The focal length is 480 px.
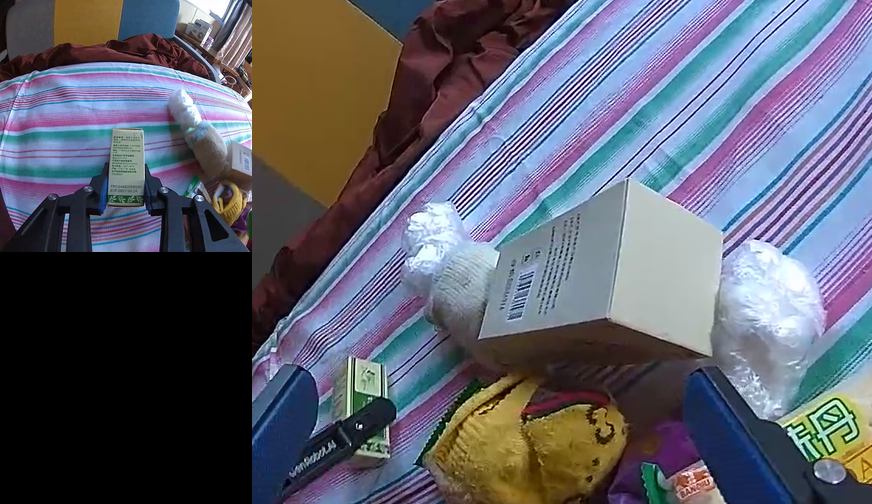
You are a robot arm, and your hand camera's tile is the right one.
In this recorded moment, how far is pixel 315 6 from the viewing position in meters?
0.714

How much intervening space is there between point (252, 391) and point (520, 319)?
1.494 ft

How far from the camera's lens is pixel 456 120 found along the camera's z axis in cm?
41.9

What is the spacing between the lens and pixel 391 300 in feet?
1.178

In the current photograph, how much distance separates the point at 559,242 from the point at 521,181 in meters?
0.146

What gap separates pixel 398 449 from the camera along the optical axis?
0.283m

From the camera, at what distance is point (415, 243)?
310 mm

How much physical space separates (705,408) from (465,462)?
0.121 meters

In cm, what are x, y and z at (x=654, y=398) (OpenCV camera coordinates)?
(4.2, 6.5, 20.6)

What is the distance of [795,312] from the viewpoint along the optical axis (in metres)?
0.161

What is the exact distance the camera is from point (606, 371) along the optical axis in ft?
0.741

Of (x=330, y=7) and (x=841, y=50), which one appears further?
(x=330, y=7)

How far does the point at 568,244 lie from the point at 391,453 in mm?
205

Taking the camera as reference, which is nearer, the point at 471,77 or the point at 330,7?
the point at 471,77

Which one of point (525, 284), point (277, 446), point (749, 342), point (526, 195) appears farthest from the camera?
point (526, 195)

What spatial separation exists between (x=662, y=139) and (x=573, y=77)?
11.0 cm

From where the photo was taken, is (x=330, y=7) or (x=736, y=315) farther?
(x=330, y=7)

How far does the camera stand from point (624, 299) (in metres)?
0.150

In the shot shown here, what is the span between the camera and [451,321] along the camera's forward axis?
0.255m

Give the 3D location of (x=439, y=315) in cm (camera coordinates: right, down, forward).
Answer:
(-7.0, 3.7, 26.6)

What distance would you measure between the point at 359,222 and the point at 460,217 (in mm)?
170

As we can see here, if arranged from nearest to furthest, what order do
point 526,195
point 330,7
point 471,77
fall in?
point 526,195 < point 471,77 < point 330,7

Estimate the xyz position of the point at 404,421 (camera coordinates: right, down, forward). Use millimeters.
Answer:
(-102, 115, 292)
